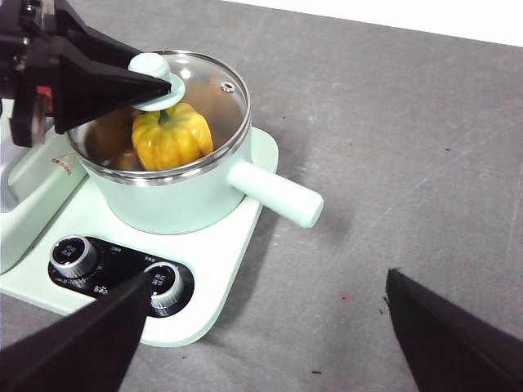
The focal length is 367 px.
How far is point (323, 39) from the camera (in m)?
0.66
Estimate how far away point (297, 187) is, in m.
0.30
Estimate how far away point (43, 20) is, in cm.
25.0
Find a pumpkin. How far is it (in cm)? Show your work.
Position in the image: (170, 136)
Opposite edges: (133, 147), (208, 126)
Size in the image = √((208 - 133)² + (147 - 126)²) = 78 px
Physical size ≈ 7.8 cm
Distance from the camera = focal length × physical size / size in the image = 367 × 7.8 / 78 = 36.7 cm
